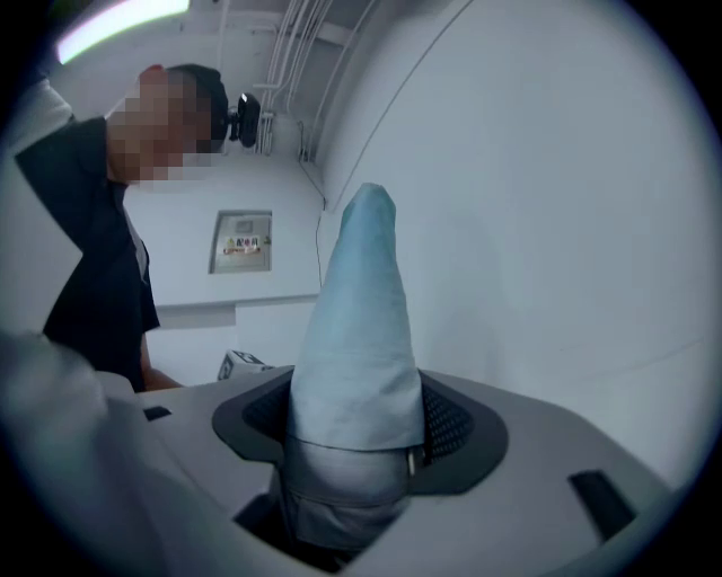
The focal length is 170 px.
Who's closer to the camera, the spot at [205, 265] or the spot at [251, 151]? Should be the spot at [205, 265].
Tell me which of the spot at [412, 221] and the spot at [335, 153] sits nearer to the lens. The spot at [412, 221] is in front.
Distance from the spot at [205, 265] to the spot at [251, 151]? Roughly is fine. Around 129 cm, point to point.
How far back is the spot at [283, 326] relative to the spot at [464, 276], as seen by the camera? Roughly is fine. It's 68 cm deeper.
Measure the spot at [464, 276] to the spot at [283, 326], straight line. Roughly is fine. Roughly 113 cm in a straight line.
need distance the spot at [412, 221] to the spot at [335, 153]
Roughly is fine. approx 114 cm
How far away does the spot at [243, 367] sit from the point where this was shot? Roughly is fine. About 24 cm.
